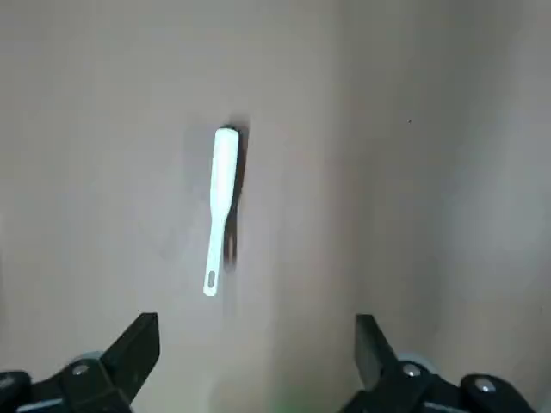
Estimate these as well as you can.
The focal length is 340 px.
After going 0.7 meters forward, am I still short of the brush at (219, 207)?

No.

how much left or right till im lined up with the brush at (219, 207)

Left by 9.6 centimeters.

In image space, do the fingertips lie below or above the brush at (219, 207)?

Below.

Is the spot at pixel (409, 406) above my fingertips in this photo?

No.

